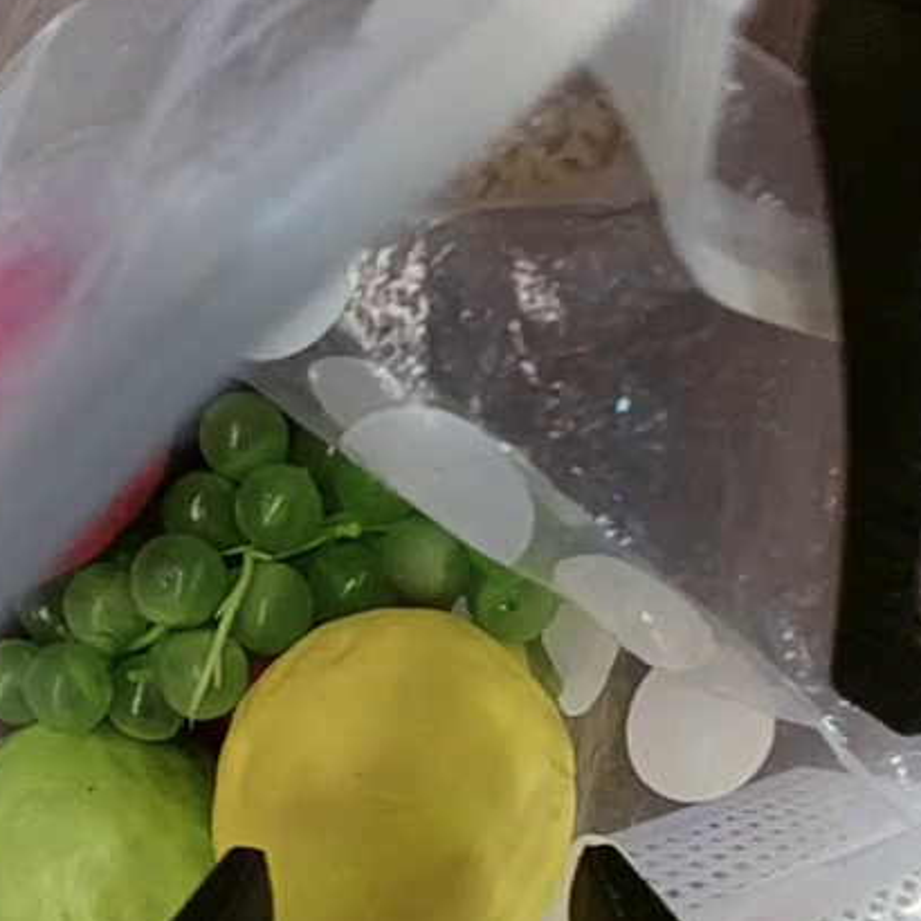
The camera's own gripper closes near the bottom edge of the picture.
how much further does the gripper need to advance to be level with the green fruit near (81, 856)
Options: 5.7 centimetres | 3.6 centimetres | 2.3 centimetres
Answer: 2.3 centimetres
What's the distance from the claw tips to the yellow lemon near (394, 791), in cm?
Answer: 2.0 centimetres
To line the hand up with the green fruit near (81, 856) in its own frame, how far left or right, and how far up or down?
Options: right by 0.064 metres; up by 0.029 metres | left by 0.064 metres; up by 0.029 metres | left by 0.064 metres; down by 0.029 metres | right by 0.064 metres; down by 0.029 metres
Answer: left by 0.064 metres; down by 0.029 metres
